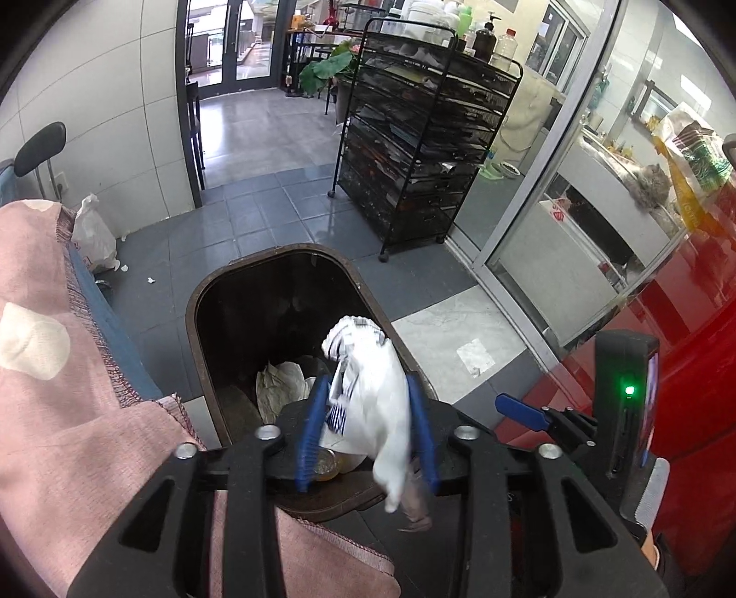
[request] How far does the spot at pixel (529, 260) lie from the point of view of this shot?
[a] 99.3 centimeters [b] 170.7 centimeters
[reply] a
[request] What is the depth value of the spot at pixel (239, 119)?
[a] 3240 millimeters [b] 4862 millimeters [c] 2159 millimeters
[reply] c
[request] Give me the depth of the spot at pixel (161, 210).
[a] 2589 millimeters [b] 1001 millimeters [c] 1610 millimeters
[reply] b
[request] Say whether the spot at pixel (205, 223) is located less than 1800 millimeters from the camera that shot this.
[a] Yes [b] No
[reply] a
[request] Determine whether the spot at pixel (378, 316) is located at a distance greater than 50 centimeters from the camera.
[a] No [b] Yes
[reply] a
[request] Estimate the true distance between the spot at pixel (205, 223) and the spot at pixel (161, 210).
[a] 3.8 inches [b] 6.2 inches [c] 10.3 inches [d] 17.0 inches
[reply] c
